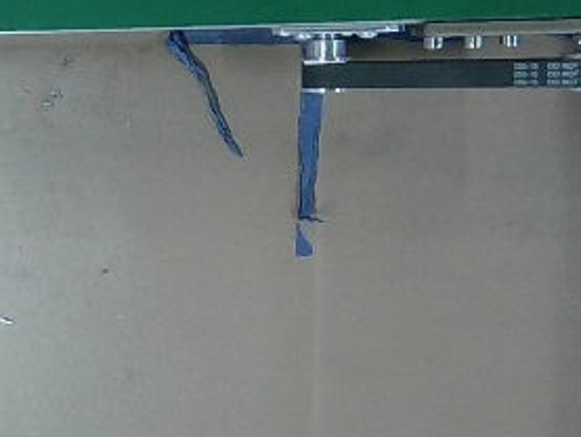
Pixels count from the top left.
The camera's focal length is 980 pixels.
Operator: I want to know how far pixel (38, 148) is from the camera. Roughly is fine. Use a full sentence.
Robot: Looking through the camera, pixel (38, 148) is about 438 millimetres away.
Operator: I want to know how far pixel (433, 72) is from the camera. Roughly is fine. Use a full sentence.
Robot: Looking through the camera, pixel (433, 72) is about 390 millimetres away.
Operator: I want to know how far pixel (238, 421) is from the camera. Roughly is fine. Use a full sentence.
Robot: Looking through the camera, pixel (238, 421) is about 468 millimetres away.
Operator: I want to know how far pixel (399, 198) is from the camera. Roughly is fine. Use a full sentence.
Robot: Looking through the camera, pixel (399, 198) is about 456 millimetres away.
Operator: I want to know how far pixel (433, 364) is from the camera. Roughly is fine. Use a full sentence.
Robot: Looking through the camera, pixel (433, 364) is about 471 millimetres away.
Operator: I want to know how far pixel (244, 66) is from the camera. Roughly is fine. Use a full sentence.
Robot: Looking through the camera, pixel (244, 66) is about 439 millimetres away.
Operator: I need to know if pixel (525, 396) is closer than 1200 millimetres to the camera.
Robot: Yes
Operator: If you measured straight from pixel (38, 148) to pixel (238, 421) with a ruler, what would you get? Roughly is fine. Use a full sentence.
Robot: The straight-line distance between pixel (38, 148) and pixel (238, 421) is 158 millimetres.
